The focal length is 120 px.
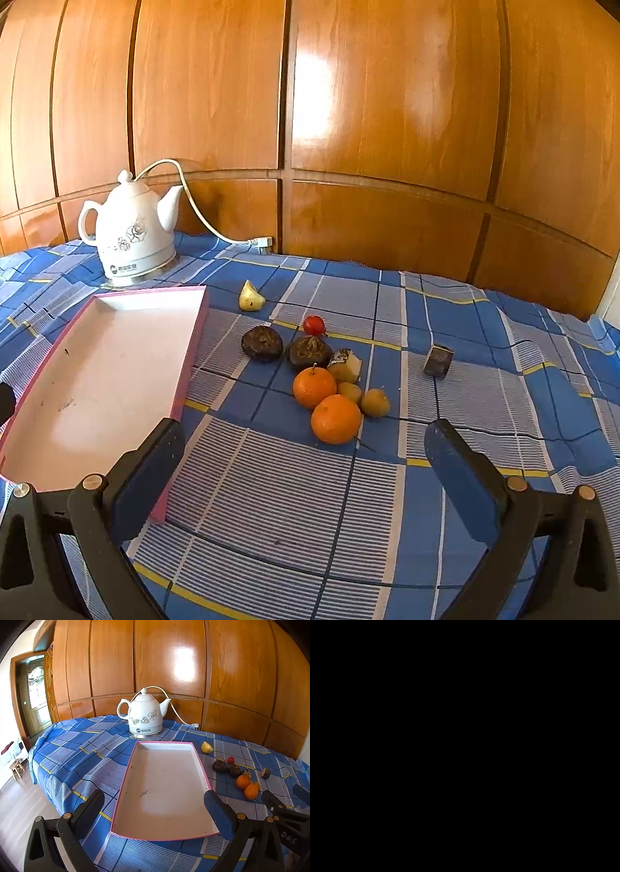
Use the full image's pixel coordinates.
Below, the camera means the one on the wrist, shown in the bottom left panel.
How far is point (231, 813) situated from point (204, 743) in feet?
1.183

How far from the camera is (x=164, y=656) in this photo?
1.420 feet

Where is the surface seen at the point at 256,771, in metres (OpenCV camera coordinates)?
(0.362, 0.059, 0.304)

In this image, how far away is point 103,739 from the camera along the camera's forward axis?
1.531 feet

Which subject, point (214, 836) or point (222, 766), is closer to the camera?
point (214, 836)

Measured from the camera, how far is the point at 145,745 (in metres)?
0.399

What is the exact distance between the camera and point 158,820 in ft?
0.663

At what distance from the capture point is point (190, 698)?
51.9cm

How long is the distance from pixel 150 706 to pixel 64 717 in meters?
1.165

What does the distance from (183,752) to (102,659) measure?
76.1 centimetres

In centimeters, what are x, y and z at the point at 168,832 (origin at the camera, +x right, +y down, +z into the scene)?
(2.6, 13.9, 18.1)

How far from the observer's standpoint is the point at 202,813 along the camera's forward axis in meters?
0.208

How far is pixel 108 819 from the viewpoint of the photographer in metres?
0.205

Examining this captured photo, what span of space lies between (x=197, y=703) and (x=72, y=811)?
63.9 cm

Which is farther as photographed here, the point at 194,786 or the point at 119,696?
the point at 119,696

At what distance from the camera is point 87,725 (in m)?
0.660

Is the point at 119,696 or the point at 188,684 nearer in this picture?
the point at 188,684
